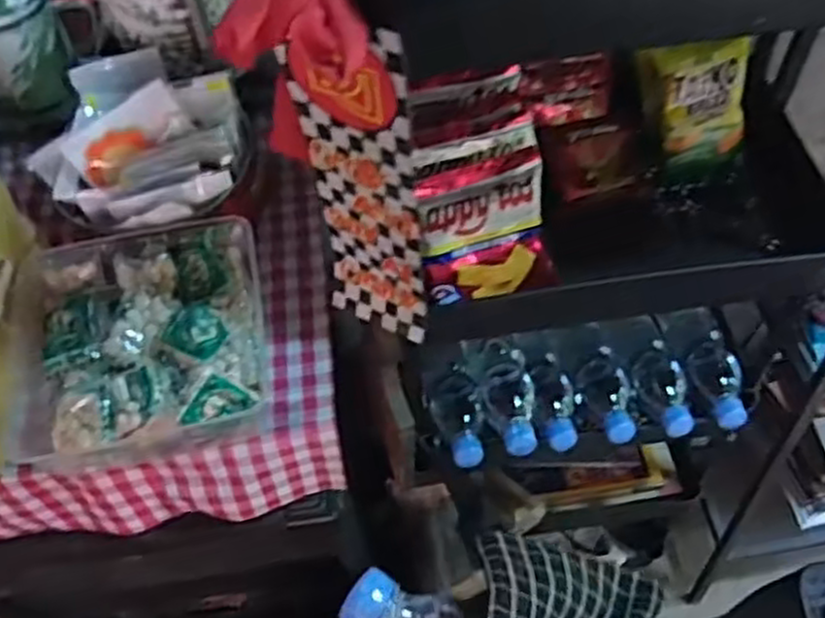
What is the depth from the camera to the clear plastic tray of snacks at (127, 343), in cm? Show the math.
Opposite edges: (22, 343), (270, 345)
Actual size parallel to the image plane: about 21.0 cm
Size in pixels = sqrt((270 - 22)^2 + (345 - 343)^2) = 248 px
Focal length: about 770 px
Distance = focal length * actual size / size in pixels = 770 * 21.0 / 248 = 65.2 cm
